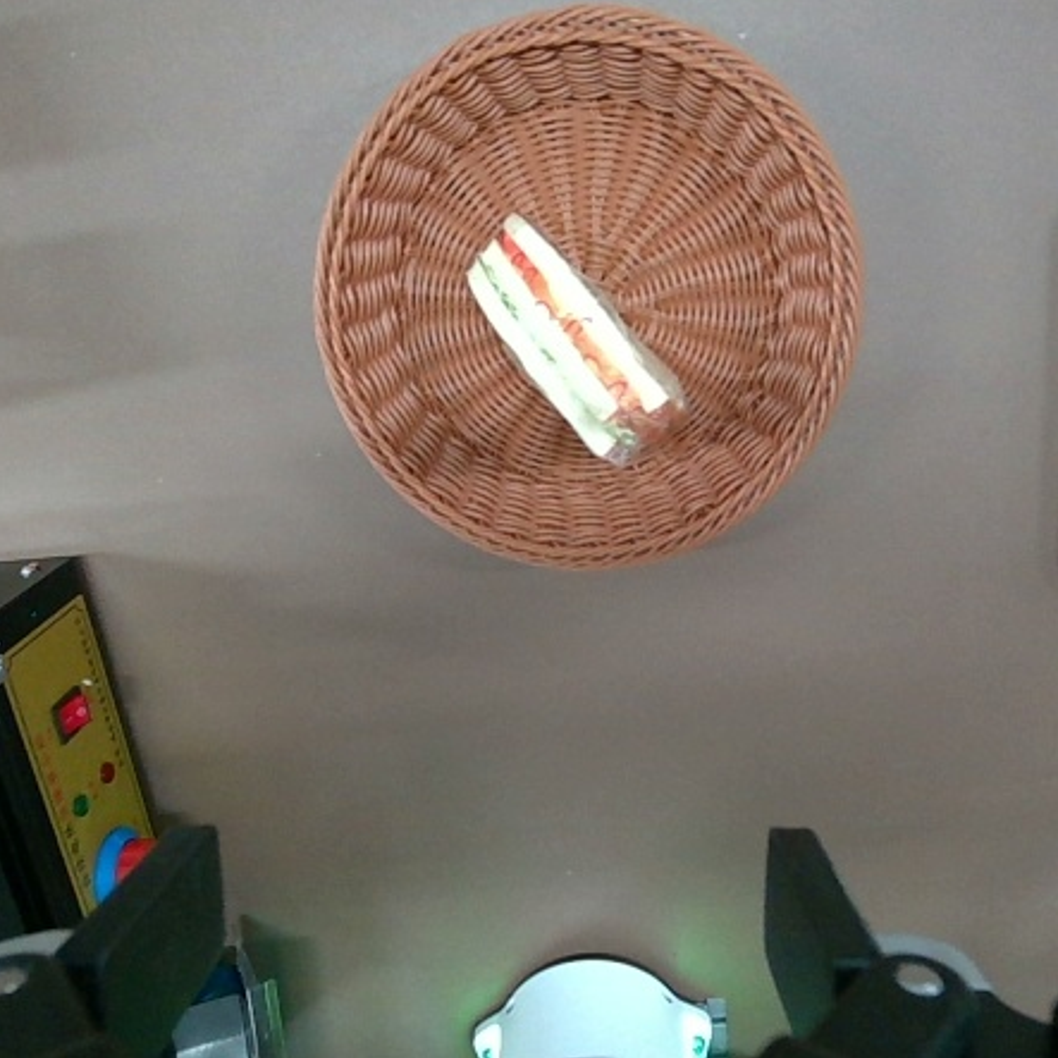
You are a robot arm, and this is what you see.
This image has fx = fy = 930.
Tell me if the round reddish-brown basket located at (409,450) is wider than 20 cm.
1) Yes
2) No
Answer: 1)
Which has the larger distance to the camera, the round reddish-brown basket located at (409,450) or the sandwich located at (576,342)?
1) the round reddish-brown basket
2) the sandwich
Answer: 1)
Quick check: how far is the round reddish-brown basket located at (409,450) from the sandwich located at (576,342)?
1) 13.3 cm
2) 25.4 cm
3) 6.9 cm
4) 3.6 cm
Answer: 1)
